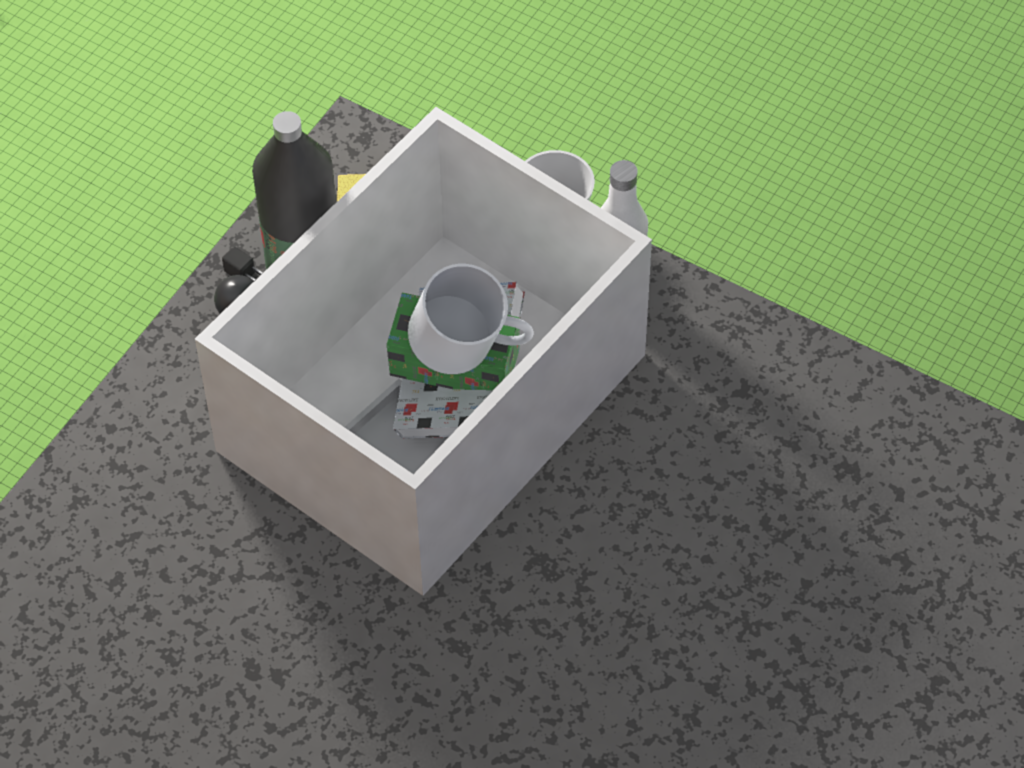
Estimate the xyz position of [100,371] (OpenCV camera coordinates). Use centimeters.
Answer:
(-63.8, -1.9, 410.5)

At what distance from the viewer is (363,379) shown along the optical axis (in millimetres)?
3012

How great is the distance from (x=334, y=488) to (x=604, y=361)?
342 millimetres

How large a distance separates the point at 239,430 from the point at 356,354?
0.698 ft

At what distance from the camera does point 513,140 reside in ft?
14.284

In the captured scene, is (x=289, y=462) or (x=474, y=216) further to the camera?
(x=474, y=216)

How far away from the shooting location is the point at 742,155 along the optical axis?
14.214ft

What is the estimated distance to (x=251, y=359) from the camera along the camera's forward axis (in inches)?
113.58

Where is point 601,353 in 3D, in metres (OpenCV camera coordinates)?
(0.098, -0.034, 2.910)

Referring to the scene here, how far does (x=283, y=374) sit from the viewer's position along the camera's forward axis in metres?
2.970

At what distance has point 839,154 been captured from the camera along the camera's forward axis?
433.2cm

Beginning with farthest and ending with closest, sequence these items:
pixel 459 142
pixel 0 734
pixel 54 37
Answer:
pixel 54 37, pixel 459 142, pixel 0 734

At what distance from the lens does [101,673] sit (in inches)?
110.59

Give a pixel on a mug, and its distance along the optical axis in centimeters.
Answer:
[461,319], 287.0 centimeters

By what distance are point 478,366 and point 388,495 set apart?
21.2 centimetres

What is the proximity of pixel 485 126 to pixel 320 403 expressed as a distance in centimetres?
145.8

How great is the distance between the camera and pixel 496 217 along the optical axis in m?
3.009

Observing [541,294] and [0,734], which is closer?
[0,734]
